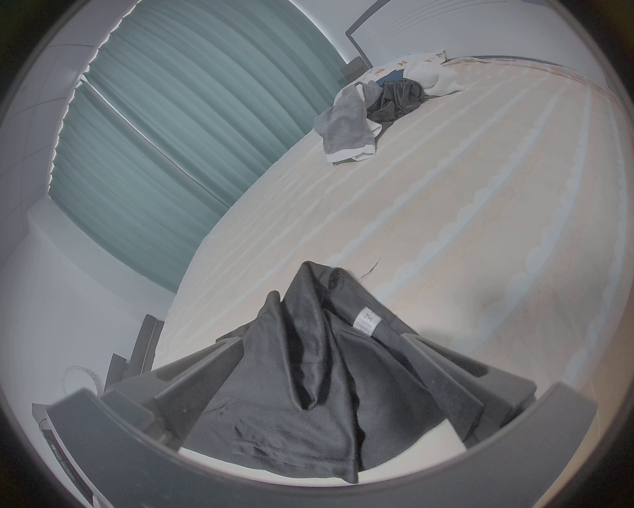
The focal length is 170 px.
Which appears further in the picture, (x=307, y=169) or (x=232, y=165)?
(x=232, y=165)

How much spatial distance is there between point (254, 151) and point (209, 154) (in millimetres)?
412

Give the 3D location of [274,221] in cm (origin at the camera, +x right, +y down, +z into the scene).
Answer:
(-10.4, -8.1, 41.3)

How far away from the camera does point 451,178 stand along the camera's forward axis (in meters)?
0.159

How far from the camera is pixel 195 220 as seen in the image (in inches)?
60.87

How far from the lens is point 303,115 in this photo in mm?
1224

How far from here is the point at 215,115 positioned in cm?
103.3

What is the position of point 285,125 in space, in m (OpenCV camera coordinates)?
(-0.269, -1.097, 1.244)

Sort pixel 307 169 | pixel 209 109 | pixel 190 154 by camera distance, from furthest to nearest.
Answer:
1. pixel 190 154
2. pixel 209 109
3. pixel 307 169

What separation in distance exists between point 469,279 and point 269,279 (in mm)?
266

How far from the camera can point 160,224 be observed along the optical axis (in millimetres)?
1435

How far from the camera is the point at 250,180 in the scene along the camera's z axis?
1.468 meters

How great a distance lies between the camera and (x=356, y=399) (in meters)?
0.098

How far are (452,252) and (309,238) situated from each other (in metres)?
0.196

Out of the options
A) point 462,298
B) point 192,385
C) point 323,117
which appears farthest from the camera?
point 323,117

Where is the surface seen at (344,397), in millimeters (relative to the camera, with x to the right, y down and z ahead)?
(20, 103, 101)

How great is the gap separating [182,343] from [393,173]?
68.1cm

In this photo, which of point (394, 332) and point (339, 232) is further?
point (339, 232)

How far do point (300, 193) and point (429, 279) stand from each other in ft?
1.173

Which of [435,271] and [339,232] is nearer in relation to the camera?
[435,271]

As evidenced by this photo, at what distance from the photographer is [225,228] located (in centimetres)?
86.5

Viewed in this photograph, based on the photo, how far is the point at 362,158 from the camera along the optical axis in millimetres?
314

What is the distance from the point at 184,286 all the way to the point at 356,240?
1.074 meters
